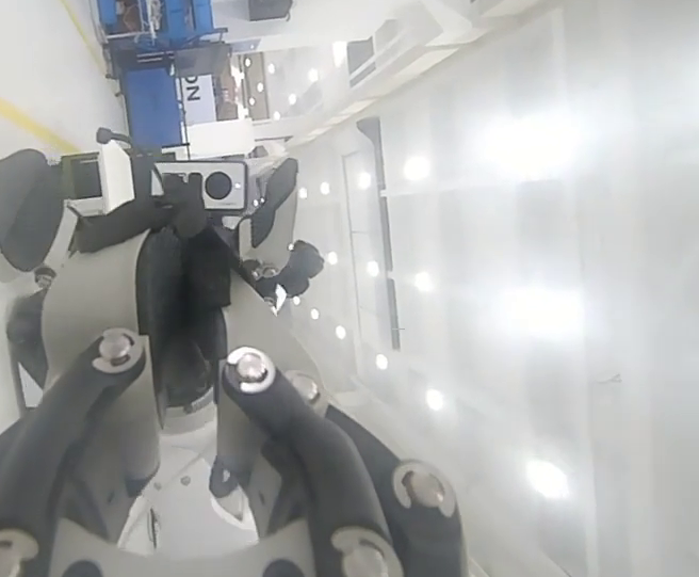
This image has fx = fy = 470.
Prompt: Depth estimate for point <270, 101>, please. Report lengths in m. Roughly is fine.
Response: 7.15 metres

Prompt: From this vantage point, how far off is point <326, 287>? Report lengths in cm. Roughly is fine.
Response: 775 centimetres

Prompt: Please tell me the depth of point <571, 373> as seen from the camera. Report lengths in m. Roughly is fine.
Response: 5.05 metres

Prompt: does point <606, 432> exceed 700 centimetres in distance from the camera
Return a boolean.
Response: false

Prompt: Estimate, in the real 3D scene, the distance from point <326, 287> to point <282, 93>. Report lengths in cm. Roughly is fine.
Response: 310 centimetres

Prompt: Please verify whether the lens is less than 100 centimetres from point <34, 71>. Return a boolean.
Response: false

